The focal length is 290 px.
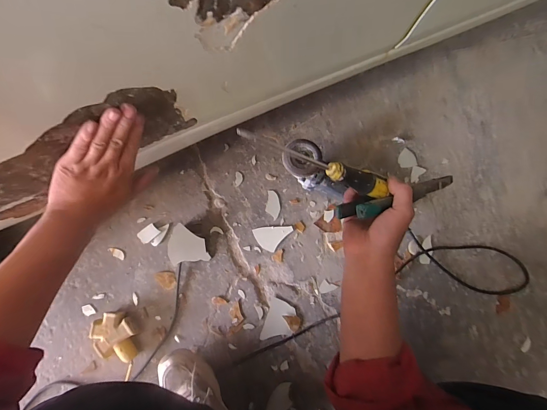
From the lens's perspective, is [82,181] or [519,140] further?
[519,140]

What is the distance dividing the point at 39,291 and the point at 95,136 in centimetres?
17.6

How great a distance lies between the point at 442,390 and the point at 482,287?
1.489 ft

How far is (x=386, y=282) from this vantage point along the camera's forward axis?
35.3cm

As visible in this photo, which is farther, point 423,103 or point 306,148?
point 423,103

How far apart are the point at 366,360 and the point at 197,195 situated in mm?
544

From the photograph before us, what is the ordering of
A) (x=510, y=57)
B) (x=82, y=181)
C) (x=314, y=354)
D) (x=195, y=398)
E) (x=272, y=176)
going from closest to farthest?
(x=82, y=181)
(x=195, y=398)
(x=314, y=354)
(x=272, y=176)
(x=510, y=57)

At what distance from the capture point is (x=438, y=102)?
0.803 metres

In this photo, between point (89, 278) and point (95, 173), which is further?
point (89, 278)

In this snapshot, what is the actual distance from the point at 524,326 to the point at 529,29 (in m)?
0.822

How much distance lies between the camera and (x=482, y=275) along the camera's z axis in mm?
712

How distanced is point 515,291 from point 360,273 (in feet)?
1.926

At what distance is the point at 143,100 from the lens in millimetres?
340

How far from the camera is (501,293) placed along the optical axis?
2.291 ft

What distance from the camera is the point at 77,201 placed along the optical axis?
1.163ft

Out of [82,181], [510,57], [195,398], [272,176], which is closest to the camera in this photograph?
[82,181]

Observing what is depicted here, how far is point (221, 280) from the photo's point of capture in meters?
0.704

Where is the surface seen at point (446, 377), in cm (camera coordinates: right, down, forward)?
(38.6, 38.3, 65.5)

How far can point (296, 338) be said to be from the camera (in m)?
0.670

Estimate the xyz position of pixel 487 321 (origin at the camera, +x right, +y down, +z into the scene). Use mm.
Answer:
(498, 272, 686)

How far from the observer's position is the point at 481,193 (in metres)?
0.750

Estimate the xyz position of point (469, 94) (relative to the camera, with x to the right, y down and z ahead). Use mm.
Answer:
(541, -307, 814)

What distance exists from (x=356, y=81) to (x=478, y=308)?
0.652m
